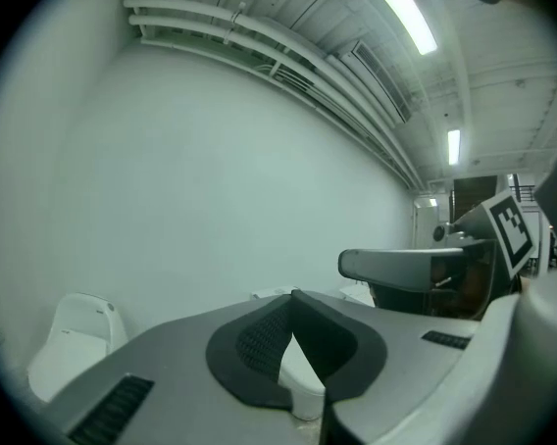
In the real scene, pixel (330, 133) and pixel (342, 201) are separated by 0.85 meters, point to point.
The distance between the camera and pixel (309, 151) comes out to 1.40 meters.
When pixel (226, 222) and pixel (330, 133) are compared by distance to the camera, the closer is pixel (226, 222).
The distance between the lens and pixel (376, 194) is 2.20 meters.
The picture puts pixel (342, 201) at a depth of 1.69 meters.
